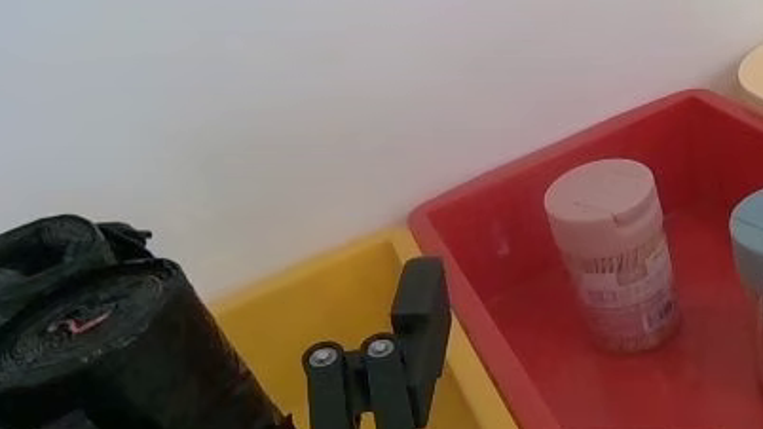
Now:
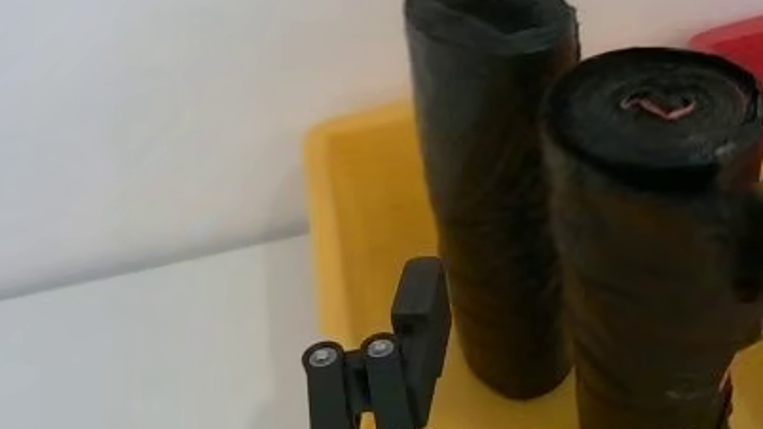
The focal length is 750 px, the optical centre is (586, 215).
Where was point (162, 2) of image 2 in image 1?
out of view
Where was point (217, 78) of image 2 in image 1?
out of view
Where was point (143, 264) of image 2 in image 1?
out of view
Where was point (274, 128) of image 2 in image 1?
out of view
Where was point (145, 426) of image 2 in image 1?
out of view
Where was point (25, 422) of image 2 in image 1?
out of view
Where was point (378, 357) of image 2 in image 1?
on the gripper
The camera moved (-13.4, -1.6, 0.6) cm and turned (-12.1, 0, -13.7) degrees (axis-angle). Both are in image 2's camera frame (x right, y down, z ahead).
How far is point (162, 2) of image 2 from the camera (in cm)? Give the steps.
Same point in image 1: out of view, so can't triangulate
Depth ≈ 26.1 cm
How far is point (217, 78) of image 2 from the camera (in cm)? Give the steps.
Same point in image 1: out of view, so can't triangulate
Depth ≈ 28.5 cm
